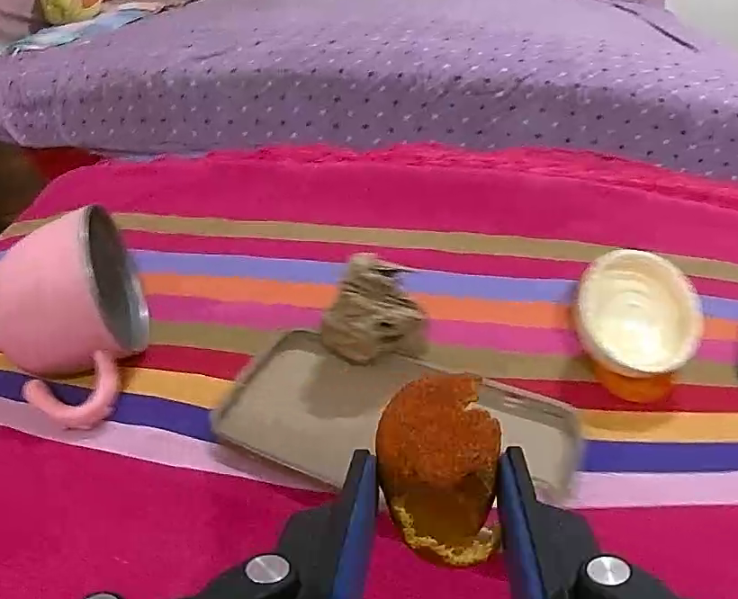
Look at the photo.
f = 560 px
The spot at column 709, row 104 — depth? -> Looks like 79.5 cm.
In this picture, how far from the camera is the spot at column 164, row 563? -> I'd estimate 18.1 cm.
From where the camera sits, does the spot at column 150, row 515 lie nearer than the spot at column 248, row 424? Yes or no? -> yes
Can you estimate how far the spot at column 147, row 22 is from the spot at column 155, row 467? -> My estimate is 160.7 cm.
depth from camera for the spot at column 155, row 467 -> The camera is 21.7 cm from the spot at column 155, row 467.
